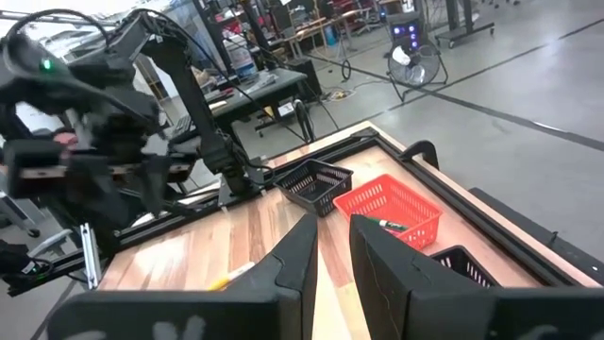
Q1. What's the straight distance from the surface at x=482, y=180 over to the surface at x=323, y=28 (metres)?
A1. Close to 4.296 m.

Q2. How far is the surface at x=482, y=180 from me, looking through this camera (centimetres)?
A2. I'd say 182.8 cm.

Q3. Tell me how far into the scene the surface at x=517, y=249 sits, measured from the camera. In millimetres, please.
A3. 380 mm.

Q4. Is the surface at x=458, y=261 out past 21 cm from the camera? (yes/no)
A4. yes

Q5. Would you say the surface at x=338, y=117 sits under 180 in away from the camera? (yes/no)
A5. yes

